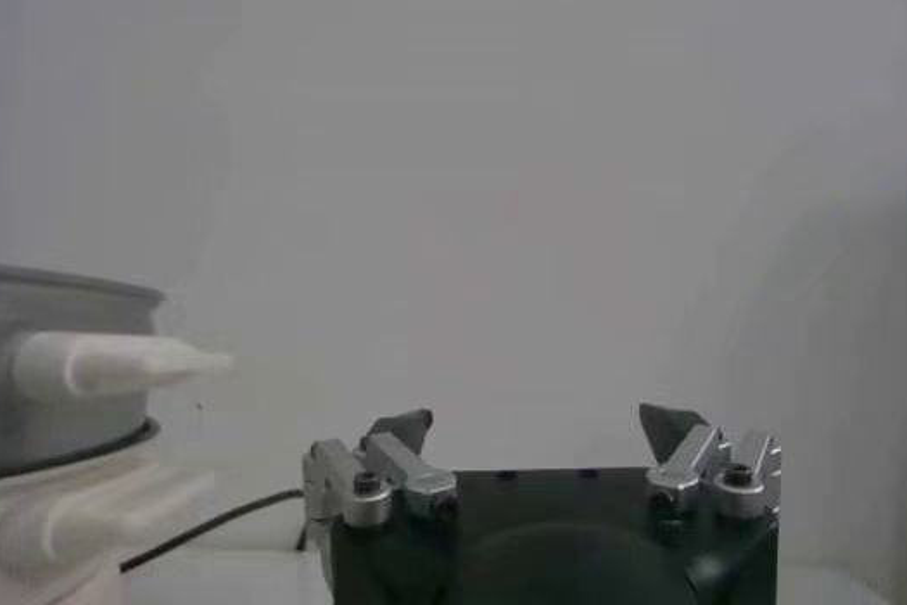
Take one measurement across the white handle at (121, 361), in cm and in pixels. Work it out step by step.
Actual size ~ 2.3 cm
Edge pixels: (121, 336), (121, 393)
Apparent size = 393 - 336 = 57 px
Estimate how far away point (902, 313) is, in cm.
57.8
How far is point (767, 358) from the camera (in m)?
0.567
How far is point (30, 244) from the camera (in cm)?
55.2
